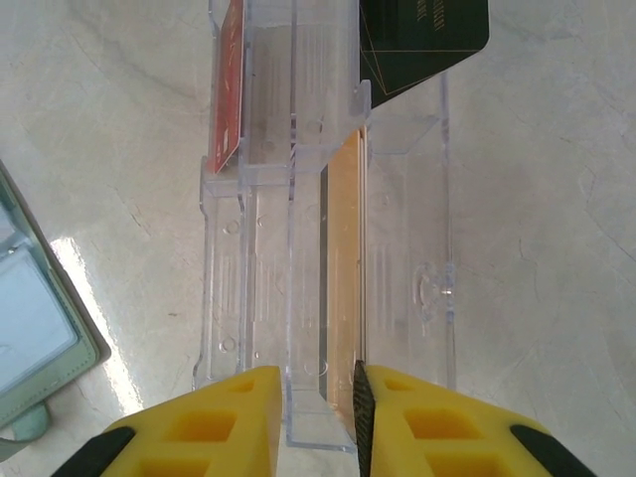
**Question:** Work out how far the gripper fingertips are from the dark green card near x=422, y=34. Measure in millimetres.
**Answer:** Roughly 100 millimetres.

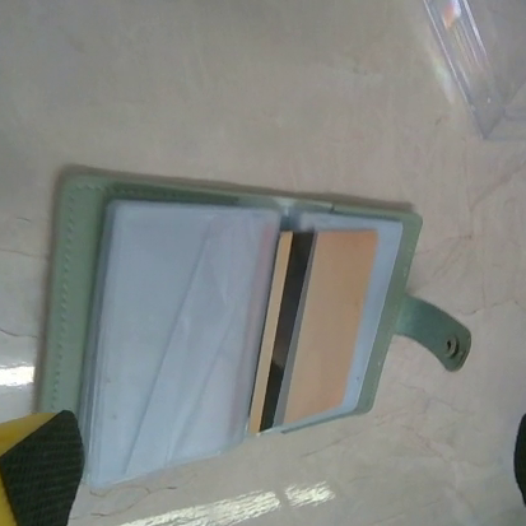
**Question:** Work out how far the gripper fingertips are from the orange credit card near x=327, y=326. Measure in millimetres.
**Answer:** Roughly 121 millimetres.

